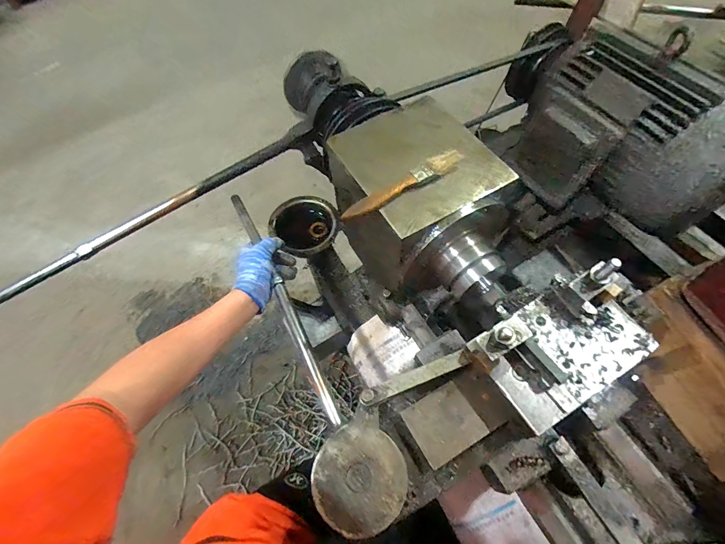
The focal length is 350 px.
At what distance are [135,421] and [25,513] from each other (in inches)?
6.94

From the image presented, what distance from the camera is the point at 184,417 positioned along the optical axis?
49.38 inches

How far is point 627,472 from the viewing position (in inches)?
16.04

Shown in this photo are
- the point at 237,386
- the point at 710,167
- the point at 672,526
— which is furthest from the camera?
the point at 237,386

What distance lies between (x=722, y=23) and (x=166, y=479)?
87.79 inches

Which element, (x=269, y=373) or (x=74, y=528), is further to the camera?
(x=269, y=373)

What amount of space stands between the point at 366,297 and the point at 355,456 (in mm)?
322

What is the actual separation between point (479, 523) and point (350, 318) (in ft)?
1.197

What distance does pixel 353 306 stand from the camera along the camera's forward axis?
0.668 m

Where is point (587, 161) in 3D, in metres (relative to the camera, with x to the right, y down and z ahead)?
(0.311, -0.152, 0.483)

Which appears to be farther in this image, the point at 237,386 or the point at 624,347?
the point at 237,386

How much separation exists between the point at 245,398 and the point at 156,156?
983mm

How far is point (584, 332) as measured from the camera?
397mm

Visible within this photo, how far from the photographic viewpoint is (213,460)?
118.6cm

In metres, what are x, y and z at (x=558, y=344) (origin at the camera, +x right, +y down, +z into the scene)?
(0.220, 0.082, 0.393)

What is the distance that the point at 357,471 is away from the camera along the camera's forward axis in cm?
36.8

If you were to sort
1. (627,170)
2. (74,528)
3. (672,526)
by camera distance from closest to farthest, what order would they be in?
(74,528) < (672,526) < (627,170)

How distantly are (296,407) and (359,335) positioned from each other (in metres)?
0.754

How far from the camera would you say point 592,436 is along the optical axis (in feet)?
1.421

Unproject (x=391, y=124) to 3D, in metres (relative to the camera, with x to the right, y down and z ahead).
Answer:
(0.037, -0.185, 0.438)

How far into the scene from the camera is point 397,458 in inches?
14.70

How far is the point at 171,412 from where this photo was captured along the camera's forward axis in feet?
4.103
